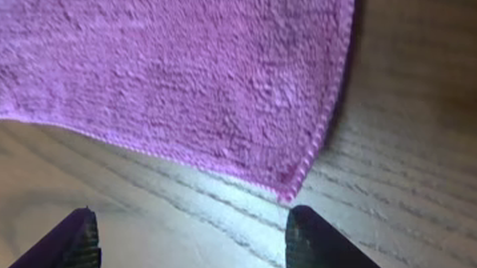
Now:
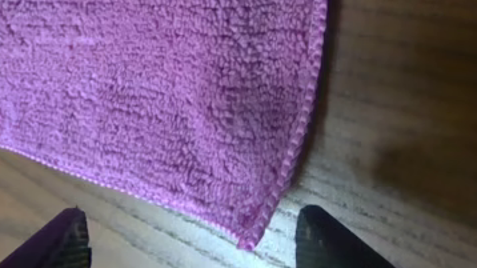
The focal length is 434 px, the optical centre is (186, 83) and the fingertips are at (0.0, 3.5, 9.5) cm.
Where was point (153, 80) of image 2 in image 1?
[197, 59]
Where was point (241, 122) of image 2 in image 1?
[278, 92]
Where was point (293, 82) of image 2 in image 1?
[325, 56]
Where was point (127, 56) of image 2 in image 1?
[173, 38]
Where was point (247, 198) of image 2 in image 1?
[284, 158]
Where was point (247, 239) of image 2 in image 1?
[286, 192]
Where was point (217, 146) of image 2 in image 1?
[257, 114]
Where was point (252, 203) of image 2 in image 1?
[289, 162]
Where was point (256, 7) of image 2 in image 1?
out of view
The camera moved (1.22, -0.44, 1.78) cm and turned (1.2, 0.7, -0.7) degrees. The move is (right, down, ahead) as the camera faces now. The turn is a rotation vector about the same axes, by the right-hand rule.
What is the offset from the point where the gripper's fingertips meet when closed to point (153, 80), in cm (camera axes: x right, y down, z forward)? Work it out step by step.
Same point in image 1: (197, 59)
Lens distortion: small
Corrected for the turn = (197, 59) rotated by (-1.2, -0.7, 0.7) degrees = (192, 68)
Parallax in x = 192 − 153 = 39 px
Pixels from centre = 192 − 186 = 6 px
Depth = (focal length × move right − pixels from centre × move ahead) ÷ parallax = (434 × 1.22 − 6 × 1.78) ÷ 39 = (529.48 − 10.68) ÷ 39 = 518.8 ÷ 39 = 13.3 cm
Right of the camera = (x − centre x) × depth ÷ focal length = (153 − 186) × 13.3 ÷ 434 = -1.0 cm
Down from the camera = (y − centre y) × depth ÷ focal length = (80 − 83) × 13.3 ÷ 434 = -0.1 cm
Offset = (right, down, depth) − fingertips = (-1.0, -0.1, 13.3) − (0.0, 3.5, 9.5) = (-1.0, -3.6, 3.8) cm
Between the fingers? no
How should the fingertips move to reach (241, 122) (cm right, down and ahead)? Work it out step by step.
Same point in image 1: (278, 92)
Lens distortion: small
Corrected for the turn = (278, 92) rotated by (-1.2, -0.7, 0.7) degrees = (272, 102)
Parallax in x = 272 − 241 = 31 px
Pixels from centre = 272 − 186 = 86 px
Depth = (focal length × move right − pixels from centre × move ahead) ÷ parallax = (434 × 1.22 − 86 × 1.78) ÷ 31 = (529.48 − 153.08) ÷ 31 = 376.4 ÷ 31 = 12.1 cm
Right of the camera = (x − centre x) × depth ÷ focal length = (241 − 186) × 12.1 ÷ 434 = 1.5 cm
Down from the camera = (y − centre y) × depth ÷ focal length = (122 − 83) × 12.1 ÷ 434 = 1.1 cm
Offset = (right, down, depth) − fingertips = (1.5, 1.1, 12.1) − (0.0, 3.5, 9.5) = (1.5, -2.4, 2.6) cm
Between the fingers? no
